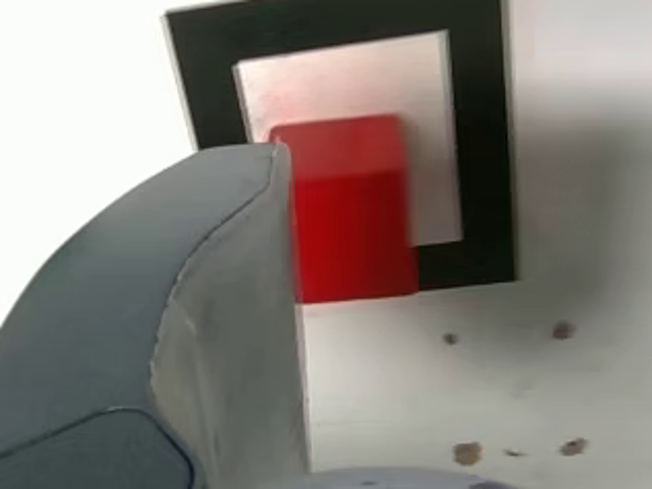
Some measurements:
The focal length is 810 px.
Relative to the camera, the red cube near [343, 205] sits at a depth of 21.4 centimeters.
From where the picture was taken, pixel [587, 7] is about 22.7 centimeters away.
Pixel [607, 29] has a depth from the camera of 23.0 centimeters.
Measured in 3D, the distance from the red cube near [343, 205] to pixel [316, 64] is 5.0 centimeters.
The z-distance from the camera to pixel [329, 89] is 24.1 centimeters.
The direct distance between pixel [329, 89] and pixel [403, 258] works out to 5.8 centimeters.
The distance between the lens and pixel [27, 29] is 23.4 centimeters.
